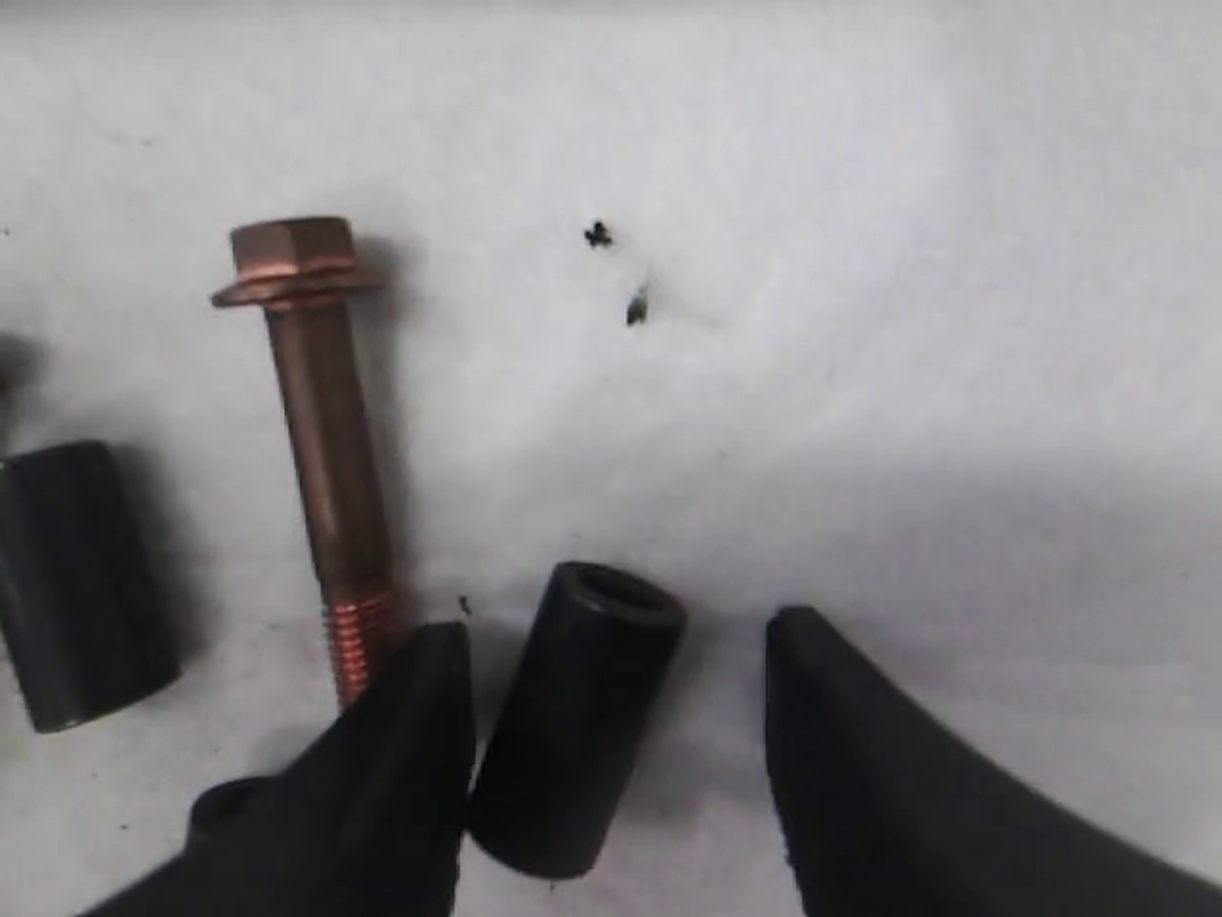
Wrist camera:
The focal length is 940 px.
Prompt: Judging by the image, how wide do you think the black sleeve at (571, 736) is in centimetres?
Response: That'd be about 2 cm.

Prompt: Tell me the distance from the viewpoint to the black sleeve at (571, 736). Give it in centimetres.
Response: 11 cm.

Prompt: Longest side of the black sleeve at (571, 736) — how long in centimetres?
Response: Estimated 4 cm.

Prompt: What is the Euclidean distance between the black sleeve at (571, 736) and the copper bolt at (325, 459) in centimetres?
Response: Looks like 5 cm.

